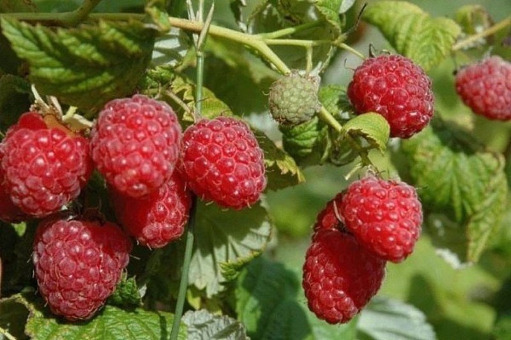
- the unripe green raspberry at pixel x=294, y=99 physical width (centimetres): 1
- distance from camera to the raspberry at pixel x=135, y=144 (centimetres): 29
- the raspberry at pixel x=135, y=144 width across (centimetres): 2
